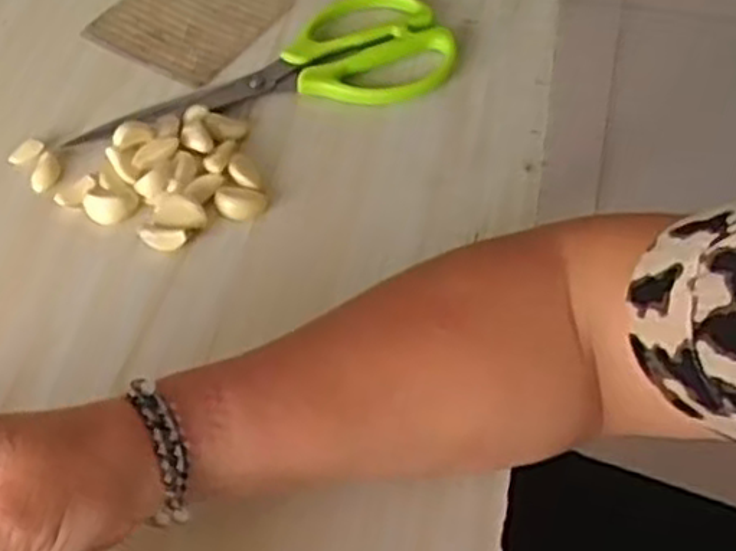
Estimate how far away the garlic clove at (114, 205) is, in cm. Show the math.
Edges: (81, 205), (139, 205)
Actual size ≈ 3.3 cm
Size in the image = 139 - 81 = 58 px
Focal length ≈ 940 px
Depth = focal length × actual size / size in the image = 940 × 3.3 / 58 = 53.5 cm
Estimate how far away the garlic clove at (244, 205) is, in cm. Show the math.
Edges: (214, 200), (266, 208)
Actual size ≈ 3.0 cm
Size in the image = √((266 - 214)² + (208 - 200)²) = 53 px
Depth = focal length × actual size / size in the image = 940 × 3.0 / 53 = 53.2 cm
